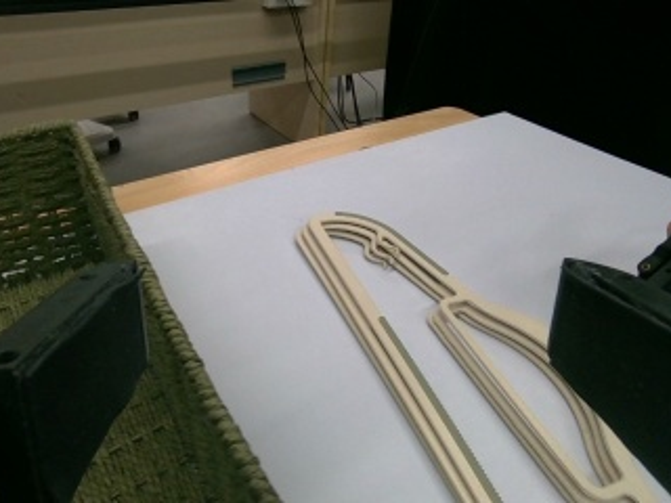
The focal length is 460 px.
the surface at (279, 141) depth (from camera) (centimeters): 197.3
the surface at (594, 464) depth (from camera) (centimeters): 27.2
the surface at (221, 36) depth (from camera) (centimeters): 141.1
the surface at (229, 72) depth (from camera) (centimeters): 149.2
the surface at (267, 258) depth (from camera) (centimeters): 39.3
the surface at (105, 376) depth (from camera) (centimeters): 7.5
